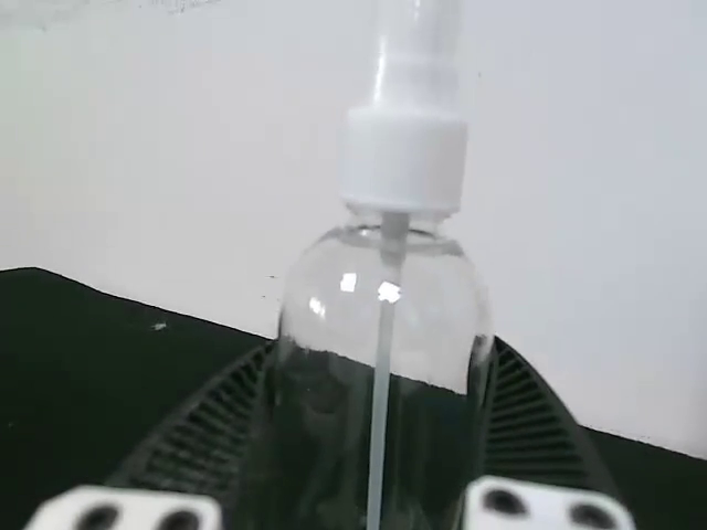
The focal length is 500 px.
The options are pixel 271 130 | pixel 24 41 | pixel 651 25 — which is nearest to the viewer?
pixel 651 25

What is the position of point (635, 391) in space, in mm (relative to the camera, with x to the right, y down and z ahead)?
(133, 61, 232)

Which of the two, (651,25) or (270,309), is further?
(270,309)

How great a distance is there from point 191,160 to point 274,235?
0.262 ft

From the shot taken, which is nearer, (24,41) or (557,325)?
(557,325)

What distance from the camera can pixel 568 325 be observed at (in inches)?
9.55

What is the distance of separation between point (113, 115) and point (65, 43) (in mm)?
79

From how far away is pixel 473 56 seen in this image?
0.839 ft

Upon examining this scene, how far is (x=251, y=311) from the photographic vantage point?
0.318 m

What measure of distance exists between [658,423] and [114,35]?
407 mm

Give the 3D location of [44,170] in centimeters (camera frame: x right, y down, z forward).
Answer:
(-24.0, -7.1, 39.9)

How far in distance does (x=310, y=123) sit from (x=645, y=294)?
0.636 ft

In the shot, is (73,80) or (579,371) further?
(73,80)

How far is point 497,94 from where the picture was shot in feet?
0.824

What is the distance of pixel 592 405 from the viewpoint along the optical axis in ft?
0.785

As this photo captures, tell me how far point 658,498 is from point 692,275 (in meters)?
0.097

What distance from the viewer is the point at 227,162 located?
317mm

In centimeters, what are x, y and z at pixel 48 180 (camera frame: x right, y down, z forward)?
(-23.6, -6.3, 39.7)

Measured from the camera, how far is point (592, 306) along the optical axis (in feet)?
0.781

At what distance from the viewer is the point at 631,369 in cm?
23.3

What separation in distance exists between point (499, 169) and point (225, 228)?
0.171 meters

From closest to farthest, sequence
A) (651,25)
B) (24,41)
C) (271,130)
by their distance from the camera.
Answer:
(651,25), (271,130), (24,41)

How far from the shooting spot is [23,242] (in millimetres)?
413
